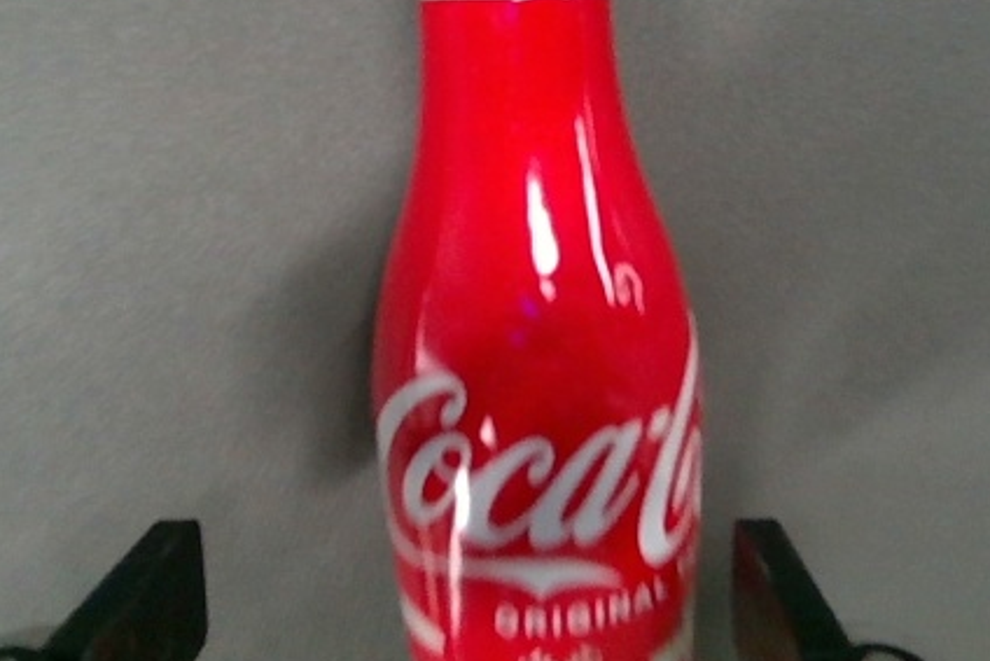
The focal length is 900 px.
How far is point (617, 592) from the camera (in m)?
0.133
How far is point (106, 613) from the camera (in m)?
0.111
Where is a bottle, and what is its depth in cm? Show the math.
Position in the image: (538, 384)
Edges: (381, 304), (685, 304)
Apparent size = 685 - 381 = 304 px
True size ≈ 4.7 cm
Depth = focal length · true size / apparent size = 900 · 4.7 / 304 = 13.9 cm
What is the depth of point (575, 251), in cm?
12.7
